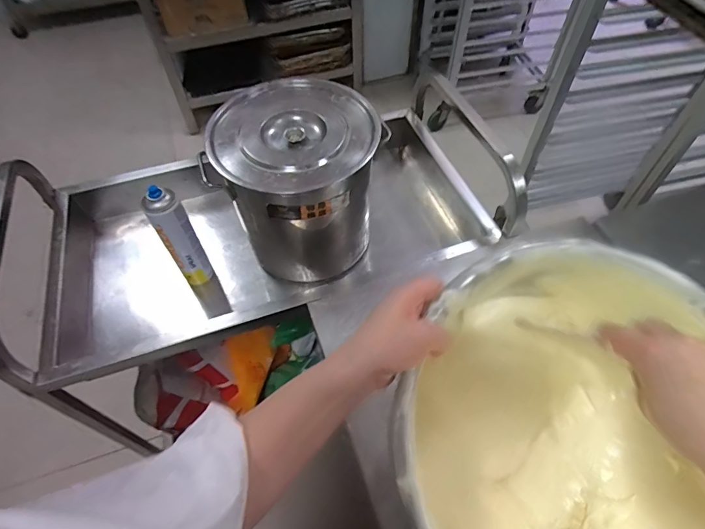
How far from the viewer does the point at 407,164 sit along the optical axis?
3.860ft

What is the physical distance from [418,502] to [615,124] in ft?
5.414

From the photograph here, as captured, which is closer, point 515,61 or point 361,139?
point 361,139

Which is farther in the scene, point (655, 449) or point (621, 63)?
point (621, 63)

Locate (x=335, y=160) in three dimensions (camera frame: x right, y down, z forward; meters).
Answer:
(-0.030, -0.185, 0.755)

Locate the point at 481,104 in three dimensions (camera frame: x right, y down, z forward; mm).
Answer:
(718, -897, 2364)

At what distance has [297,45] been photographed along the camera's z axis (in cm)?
217.9

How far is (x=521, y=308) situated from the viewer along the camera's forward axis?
518 millimetres

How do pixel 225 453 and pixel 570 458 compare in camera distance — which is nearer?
pixel 225 453

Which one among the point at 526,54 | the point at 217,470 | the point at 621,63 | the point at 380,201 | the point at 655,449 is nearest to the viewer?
the point at 217,470

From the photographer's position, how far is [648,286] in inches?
16.71

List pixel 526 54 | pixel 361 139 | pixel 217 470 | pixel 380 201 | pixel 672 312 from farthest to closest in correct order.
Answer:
pixel 526 54, pixel 380 201, pixel 361 139, pixel 672 312, pixel 217 470

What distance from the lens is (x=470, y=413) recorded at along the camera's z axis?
0.459 meters

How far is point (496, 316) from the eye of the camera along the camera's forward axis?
0.514 meters

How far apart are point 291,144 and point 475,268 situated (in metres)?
0.507

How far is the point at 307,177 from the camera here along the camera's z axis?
0.744 metres

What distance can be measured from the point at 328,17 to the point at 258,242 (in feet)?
5.828

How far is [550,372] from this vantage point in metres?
0.471

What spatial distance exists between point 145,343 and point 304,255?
1.137ft

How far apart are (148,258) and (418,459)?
2.945 ft

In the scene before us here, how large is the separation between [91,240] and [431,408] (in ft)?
3.020

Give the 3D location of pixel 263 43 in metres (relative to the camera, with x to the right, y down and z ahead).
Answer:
(-0.437, -1.087, 2.085)

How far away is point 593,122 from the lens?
1.502 m
